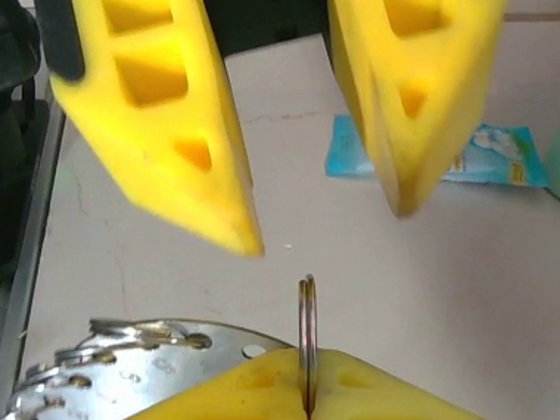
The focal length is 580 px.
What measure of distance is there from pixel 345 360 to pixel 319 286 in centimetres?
29.4

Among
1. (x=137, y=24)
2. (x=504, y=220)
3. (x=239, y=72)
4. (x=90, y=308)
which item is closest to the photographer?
(x=137, y=24)

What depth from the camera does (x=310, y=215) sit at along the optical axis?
42.9cm

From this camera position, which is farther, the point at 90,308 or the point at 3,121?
the point at 3,121

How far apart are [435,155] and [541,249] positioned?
0.367 metres

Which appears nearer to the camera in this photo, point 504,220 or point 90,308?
point 90,308

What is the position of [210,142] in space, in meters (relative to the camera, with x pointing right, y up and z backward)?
(-0.010, 0.010, -0.088)

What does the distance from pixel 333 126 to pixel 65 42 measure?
43.4 centimetres

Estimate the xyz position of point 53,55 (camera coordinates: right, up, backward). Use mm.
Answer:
(-36, 25, -92)

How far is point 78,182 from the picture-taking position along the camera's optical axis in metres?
0.443

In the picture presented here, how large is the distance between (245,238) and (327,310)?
0.287 meters

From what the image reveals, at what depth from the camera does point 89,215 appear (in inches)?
16.38

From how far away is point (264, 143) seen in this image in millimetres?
493

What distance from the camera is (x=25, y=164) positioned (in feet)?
1.411

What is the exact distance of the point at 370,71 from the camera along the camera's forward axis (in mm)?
91

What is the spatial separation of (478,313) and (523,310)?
3.1cm

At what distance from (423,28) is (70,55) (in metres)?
0.059

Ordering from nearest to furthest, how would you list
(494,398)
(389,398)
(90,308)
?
(389,398)
(494,398)
(90,308)

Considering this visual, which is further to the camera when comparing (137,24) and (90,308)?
(90,308)

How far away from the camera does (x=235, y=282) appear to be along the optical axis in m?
0.378

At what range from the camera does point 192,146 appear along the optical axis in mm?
89

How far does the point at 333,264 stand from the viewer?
1.296 ft

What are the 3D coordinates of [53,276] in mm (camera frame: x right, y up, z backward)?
(-143, -41, -373)
